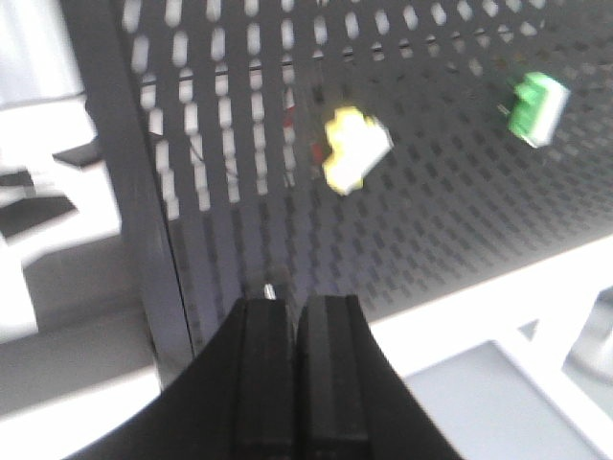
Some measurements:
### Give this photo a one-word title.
Pegboard

### Depth ordering question: the spot at pixel (524, 206) in front of the spot at pixel (512, 428) relative to the camera? Answer yes or no.
yes

### Can you tell how far the point seen at (354, 145) is from the camera?
24.8 centimetres

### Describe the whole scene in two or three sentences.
A dark panel with rows of slots stands at an angle against a bright, washed-out background, with a yellow item and a green item on it. Dark gripper fingers reach up from the bottom edge, and the view is somewhat blurry.

### Need the camera-distance difference: the spot at pixel (488, 413) minus the spot at pixel (488, 201).
89.3 centimetres

### camera to the spot at pixel (288, 328) distance pls
9.8 centimetres

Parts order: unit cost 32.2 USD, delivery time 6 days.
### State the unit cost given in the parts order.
The unit cost is 32.2 USD.

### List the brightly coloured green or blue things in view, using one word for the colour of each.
Green

